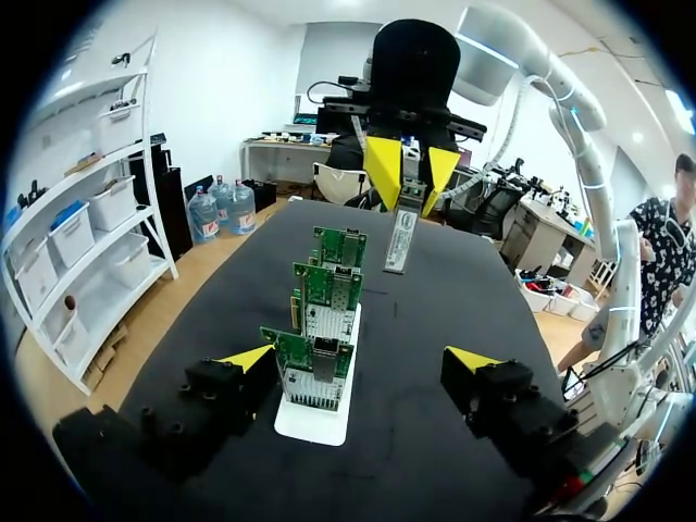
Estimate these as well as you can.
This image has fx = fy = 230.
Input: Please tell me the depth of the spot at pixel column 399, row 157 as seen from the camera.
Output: I'd estimate 114 millimetres.
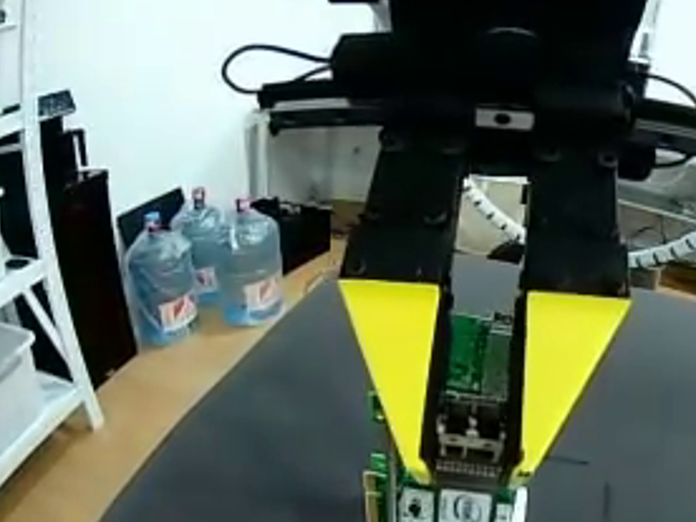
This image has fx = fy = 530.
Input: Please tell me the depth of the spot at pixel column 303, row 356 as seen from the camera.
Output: I'd estimate 509 millimetres.
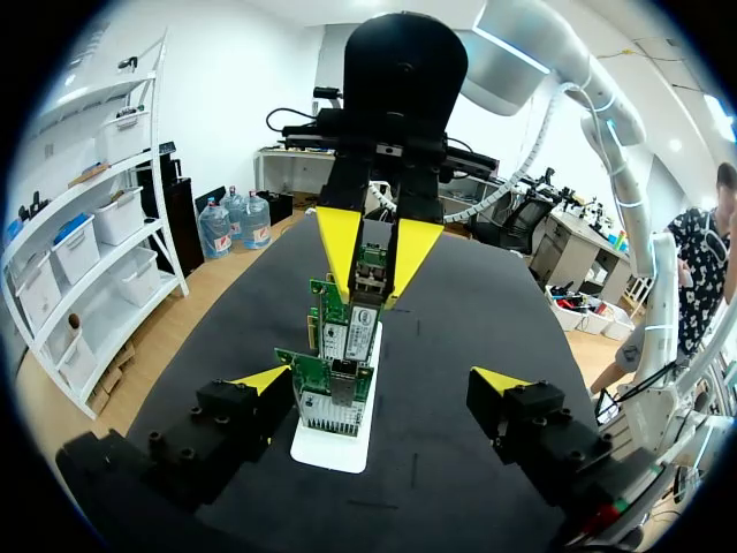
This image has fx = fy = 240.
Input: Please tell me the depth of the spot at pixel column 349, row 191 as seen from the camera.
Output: I'd estimate 131 millimetres.
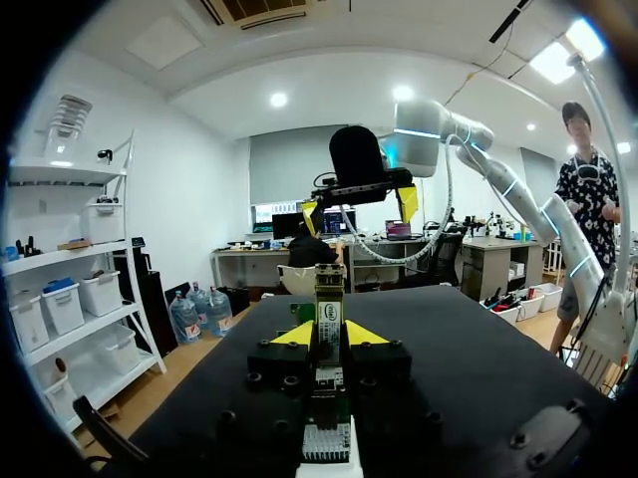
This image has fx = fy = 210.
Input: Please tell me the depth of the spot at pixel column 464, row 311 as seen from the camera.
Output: I'd estimate 460 millimetres.
